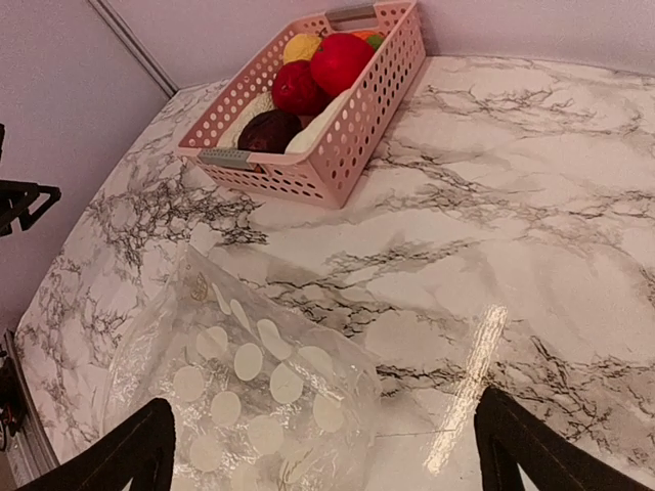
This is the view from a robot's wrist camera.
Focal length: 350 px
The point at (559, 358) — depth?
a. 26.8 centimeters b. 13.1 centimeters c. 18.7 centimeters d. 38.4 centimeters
c. 18.7 centimeters
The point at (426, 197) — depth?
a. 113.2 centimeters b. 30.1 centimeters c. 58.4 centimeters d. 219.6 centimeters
b. 30.1 centimeters
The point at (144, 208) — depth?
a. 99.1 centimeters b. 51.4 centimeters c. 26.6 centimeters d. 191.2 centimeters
b. 51.4 centimeters
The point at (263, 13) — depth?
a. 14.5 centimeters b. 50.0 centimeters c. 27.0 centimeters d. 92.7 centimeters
b. 50.0 centimeters
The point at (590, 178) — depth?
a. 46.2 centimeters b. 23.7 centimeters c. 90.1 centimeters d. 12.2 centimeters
b. 23.7 centimeters
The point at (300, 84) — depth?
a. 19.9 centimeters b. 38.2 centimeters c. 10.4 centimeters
b. 38.2 centimeters
